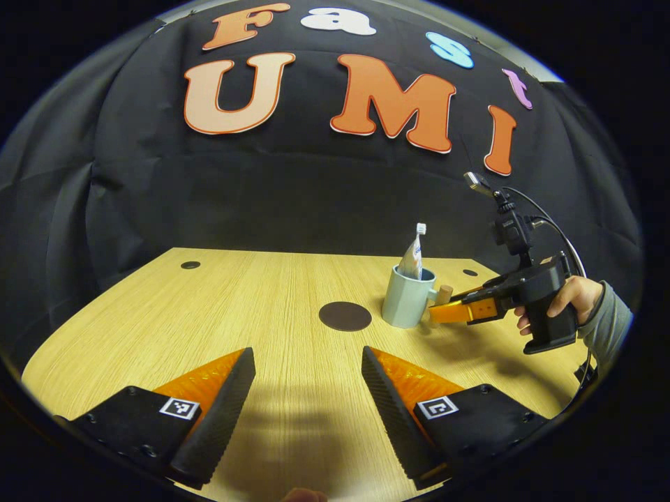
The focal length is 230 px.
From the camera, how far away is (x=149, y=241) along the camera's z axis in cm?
54.4

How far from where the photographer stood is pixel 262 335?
0.972 feet

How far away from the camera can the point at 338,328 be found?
340 millimetres

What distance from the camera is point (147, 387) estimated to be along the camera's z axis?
140mm

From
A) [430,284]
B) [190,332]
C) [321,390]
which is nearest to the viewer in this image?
[321,390]

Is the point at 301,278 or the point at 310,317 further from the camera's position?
the point at 301,278

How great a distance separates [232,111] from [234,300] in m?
0.519

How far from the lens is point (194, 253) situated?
56.0cm

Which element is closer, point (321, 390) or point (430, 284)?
point (321, 390)

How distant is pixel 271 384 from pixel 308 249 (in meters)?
0.505

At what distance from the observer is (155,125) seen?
37.3 centimetres

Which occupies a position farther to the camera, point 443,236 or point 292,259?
point 443,236

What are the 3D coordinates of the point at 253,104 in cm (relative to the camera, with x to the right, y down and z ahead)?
(-18.8, -42.7, 42.2)

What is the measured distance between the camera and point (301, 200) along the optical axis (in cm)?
59.3

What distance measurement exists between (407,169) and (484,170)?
34.1 centimetres

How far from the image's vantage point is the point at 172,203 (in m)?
0.515

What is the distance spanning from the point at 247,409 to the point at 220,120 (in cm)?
66.5

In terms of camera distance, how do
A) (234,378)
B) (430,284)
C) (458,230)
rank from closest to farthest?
(234,378) < (430,284) < (458,230)

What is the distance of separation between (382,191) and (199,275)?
0.547 m

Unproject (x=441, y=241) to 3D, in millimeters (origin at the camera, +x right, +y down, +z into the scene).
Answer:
(389, -41, 750)

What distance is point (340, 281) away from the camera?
20.06 inches

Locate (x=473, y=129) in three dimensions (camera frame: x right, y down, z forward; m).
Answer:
(0.482, -0.463, 0.536)

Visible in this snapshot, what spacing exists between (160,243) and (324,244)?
53.9cm
